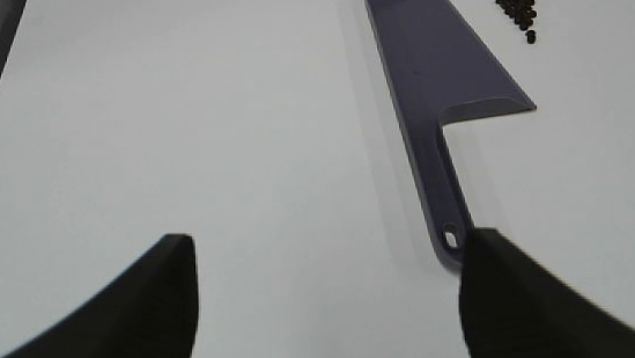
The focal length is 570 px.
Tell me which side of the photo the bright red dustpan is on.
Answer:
The dustpan is dark grey, not red; it's on the right.
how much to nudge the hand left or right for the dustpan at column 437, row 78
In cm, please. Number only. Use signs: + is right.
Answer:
10.1
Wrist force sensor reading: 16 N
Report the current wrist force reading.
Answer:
The wrist force sensor reads 16 N.
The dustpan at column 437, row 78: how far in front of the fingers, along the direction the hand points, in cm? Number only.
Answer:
36.2
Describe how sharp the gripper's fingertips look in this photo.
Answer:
The fingertips at the bottom edge look blurry and out of focus.
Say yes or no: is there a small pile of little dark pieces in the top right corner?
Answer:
Yes, there is.
